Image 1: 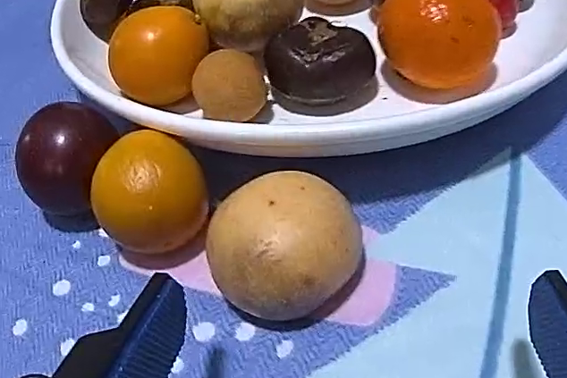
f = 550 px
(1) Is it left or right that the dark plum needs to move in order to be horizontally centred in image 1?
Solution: Right
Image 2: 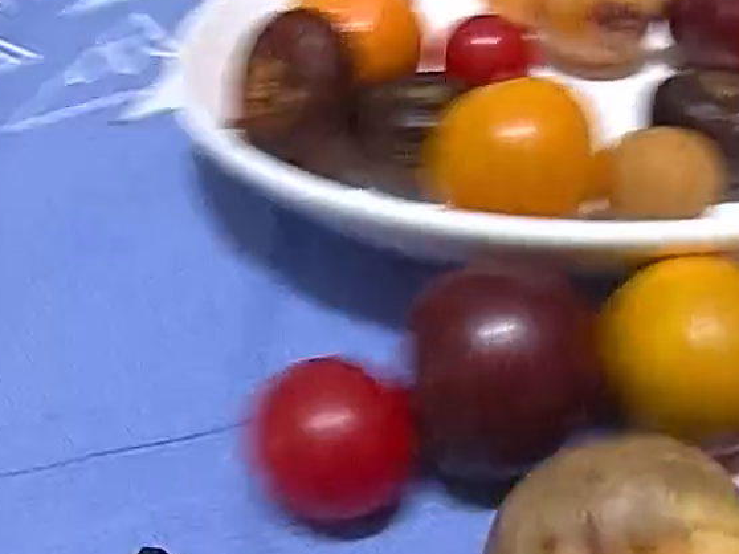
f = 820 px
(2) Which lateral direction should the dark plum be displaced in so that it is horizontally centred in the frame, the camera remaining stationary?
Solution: Left
